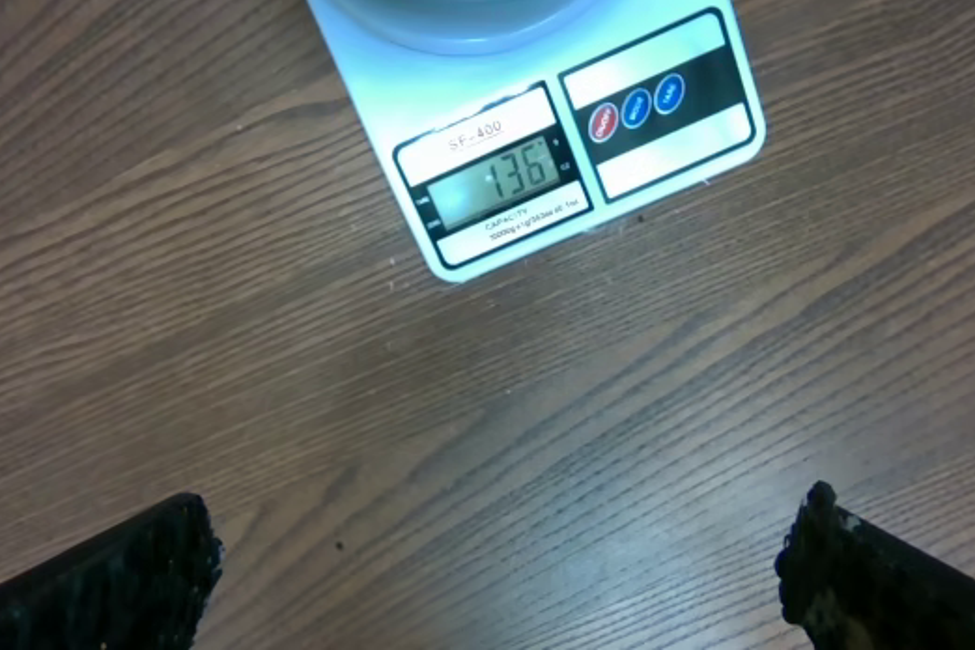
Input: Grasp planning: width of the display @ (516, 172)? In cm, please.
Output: Approximately 2.1 cm.
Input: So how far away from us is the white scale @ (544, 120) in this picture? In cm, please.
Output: Approximately 24.7 cm.
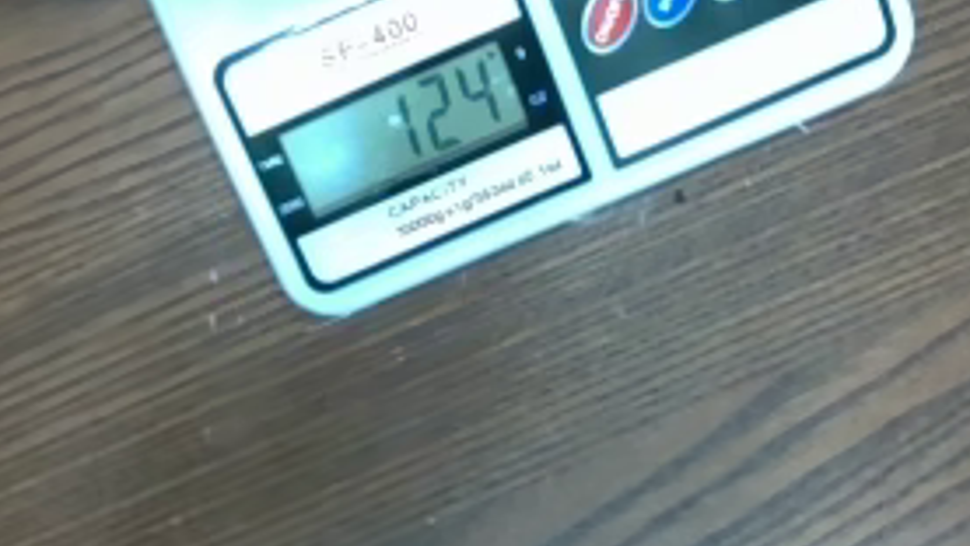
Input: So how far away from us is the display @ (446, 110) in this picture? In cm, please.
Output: Approximately 25.2 cm.
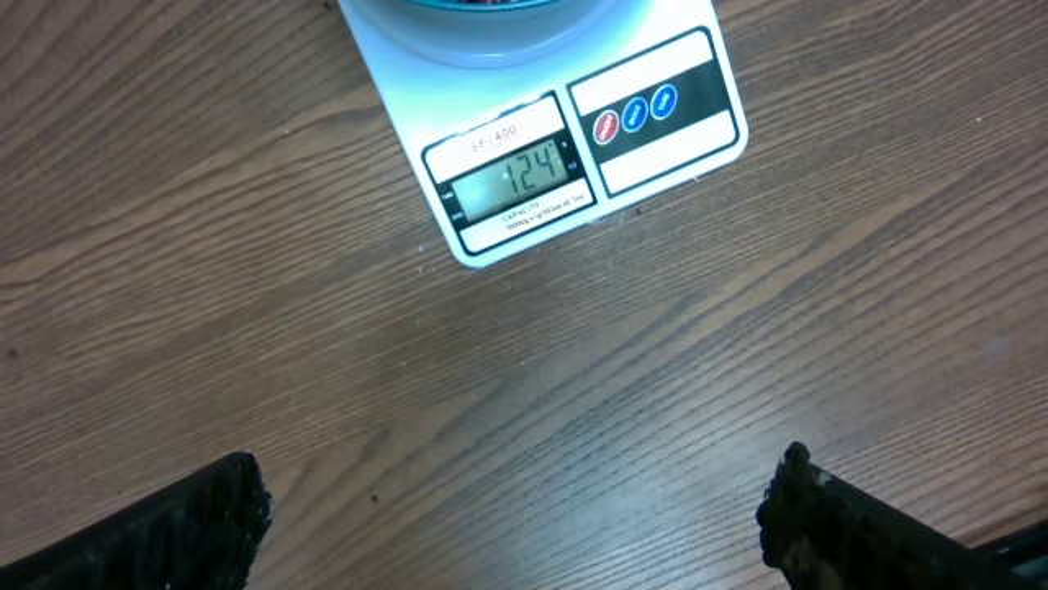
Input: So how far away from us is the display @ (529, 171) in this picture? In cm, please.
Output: Approximately 25.2 cm.
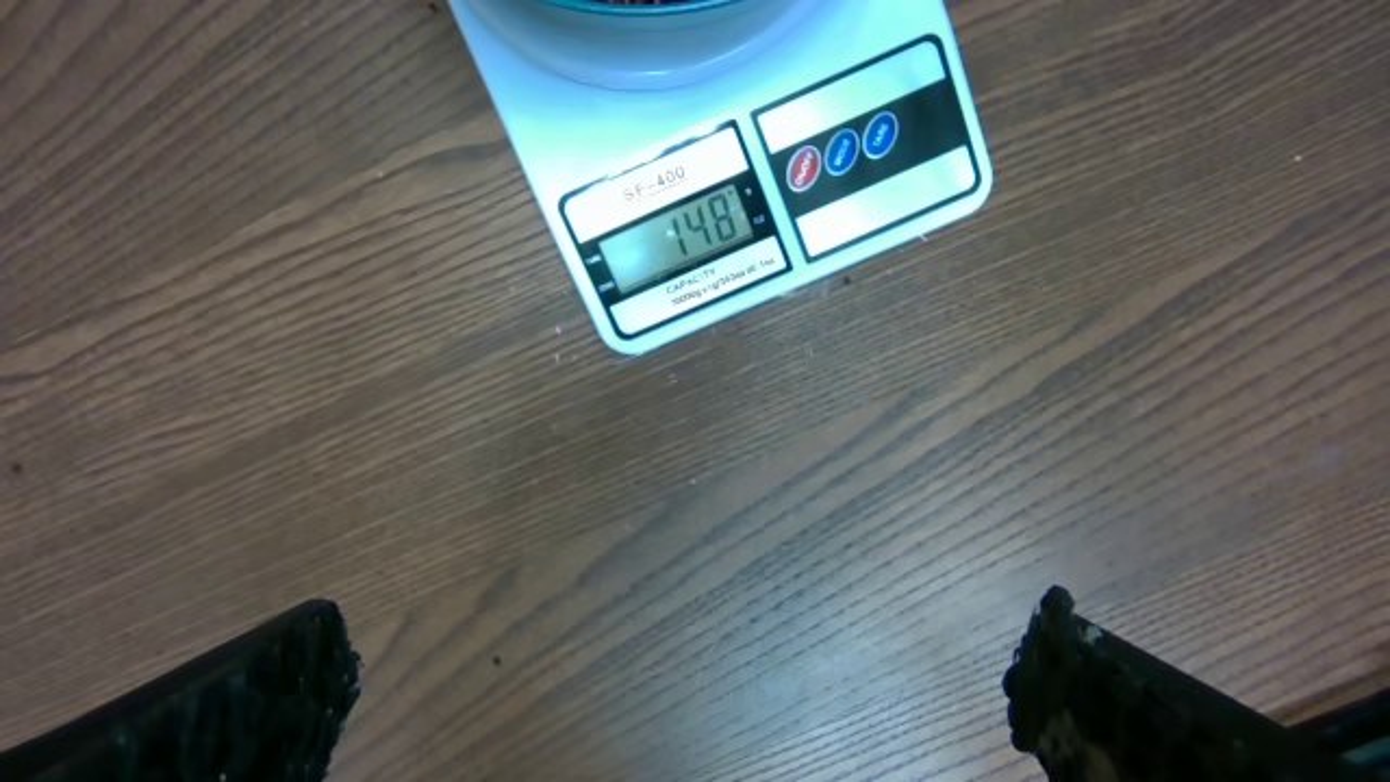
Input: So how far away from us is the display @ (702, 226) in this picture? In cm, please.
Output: Approximately 25.2 cm.
